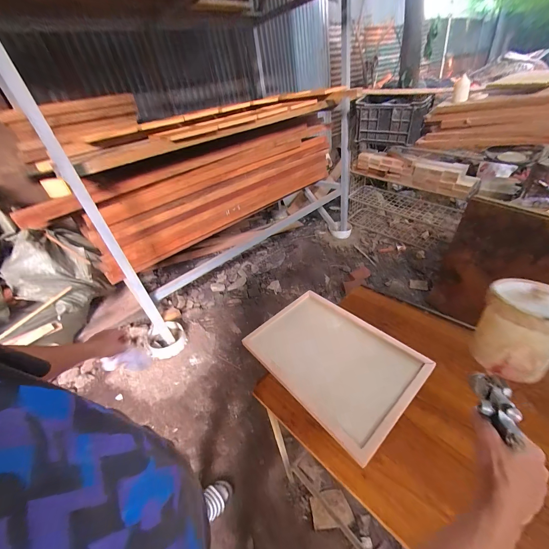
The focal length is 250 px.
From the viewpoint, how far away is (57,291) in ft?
5.267

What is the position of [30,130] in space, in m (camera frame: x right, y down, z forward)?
(-1.607, -0.949, 1.636)

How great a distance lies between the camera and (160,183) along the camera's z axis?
1715 millimetres

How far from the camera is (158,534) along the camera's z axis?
0.299 m

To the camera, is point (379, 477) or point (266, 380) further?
point (266, 380)

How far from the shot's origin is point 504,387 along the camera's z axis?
379 mm

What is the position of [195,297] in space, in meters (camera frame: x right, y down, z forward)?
(-0.722, 0.208, 2.305)

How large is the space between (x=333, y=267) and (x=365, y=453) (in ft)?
7.340

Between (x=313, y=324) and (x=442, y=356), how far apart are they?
39.3cm

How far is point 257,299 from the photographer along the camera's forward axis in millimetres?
2309

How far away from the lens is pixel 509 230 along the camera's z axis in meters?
1.539

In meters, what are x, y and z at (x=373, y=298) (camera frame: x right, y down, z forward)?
(0.378, 0.091, 0.966)

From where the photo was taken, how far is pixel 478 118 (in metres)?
1.874

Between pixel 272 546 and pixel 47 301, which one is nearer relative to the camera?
pixel 272 546

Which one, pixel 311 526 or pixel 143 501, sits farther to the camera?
pixel 311 526

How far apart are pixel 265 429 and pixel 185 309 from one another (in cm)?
120.8

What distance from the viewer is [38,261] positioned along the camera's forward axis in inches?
64.04

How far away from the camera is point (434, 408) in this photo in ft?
2.129

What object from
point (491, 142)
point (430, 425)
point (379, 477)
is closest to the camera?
point (379, 477)

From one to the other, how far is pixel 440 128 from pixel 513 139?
0.505m

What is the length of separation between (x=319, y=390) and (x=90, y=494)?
464mm

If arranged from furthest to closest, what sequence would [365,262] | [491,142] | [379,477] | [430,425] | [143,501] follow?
[365,262] > [491,142] > [430,425] > [379,477] > [143,501]

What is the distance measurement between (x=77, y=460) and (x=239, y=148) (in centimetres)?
222.0
